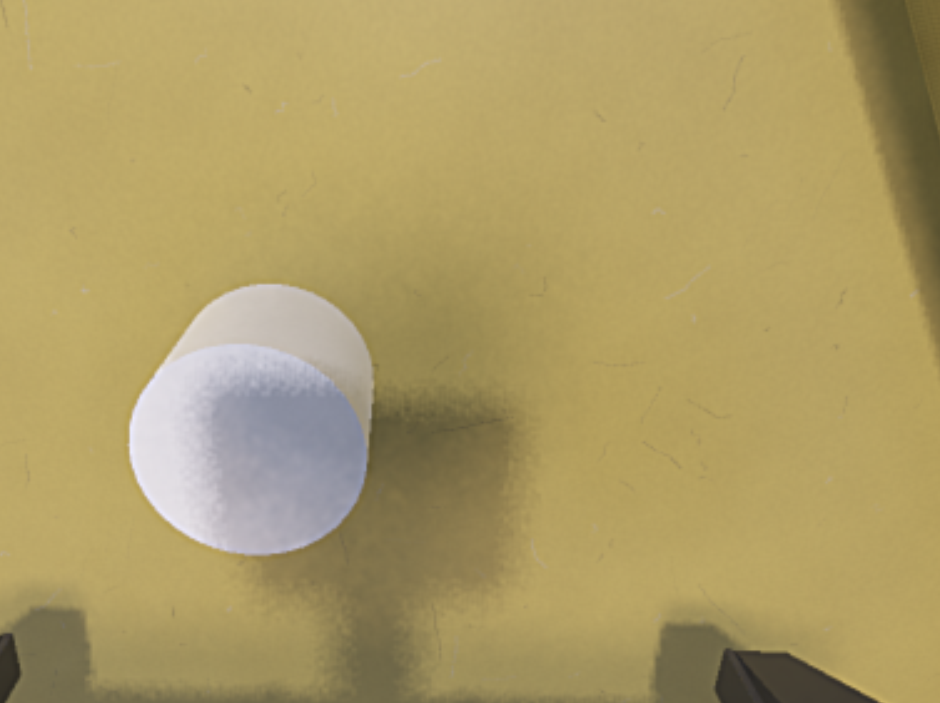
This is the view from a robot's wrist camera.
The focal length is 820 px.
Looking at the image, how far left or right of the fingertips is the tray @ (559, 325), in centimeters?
right by 2.7 centimeters

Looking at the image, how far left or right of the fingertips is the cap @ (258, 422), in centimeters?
left by 1.3 centimeters

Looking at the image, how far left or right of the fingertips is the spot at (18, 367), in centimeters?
left by 5.2 centimeters

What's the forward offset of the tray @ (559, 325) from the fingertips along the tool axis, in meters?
about 0.022 meters

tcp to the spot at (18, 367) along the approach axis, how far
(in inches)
about 0.9 inches

